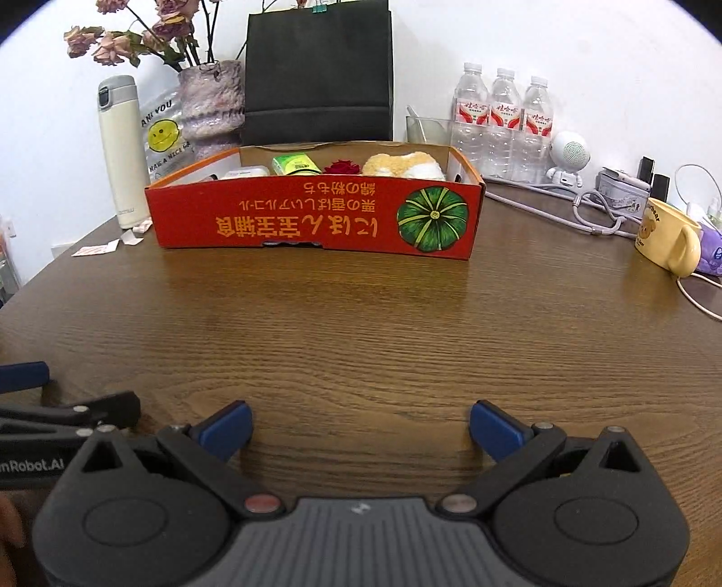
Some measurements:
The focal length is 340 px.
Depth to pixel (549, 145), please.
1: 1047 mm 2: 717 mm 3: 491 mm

3

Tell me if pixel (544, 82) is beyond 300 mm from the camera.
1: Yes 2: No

1

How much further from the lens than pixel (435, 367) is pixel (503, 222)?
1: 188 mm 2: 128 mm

1

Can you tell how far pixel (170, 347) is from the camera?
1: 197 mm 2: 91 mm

1

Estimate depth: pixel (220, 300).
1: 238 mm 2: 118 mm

1

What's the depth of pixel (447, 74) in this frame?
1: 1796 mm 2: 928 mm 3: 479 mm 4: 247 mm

3

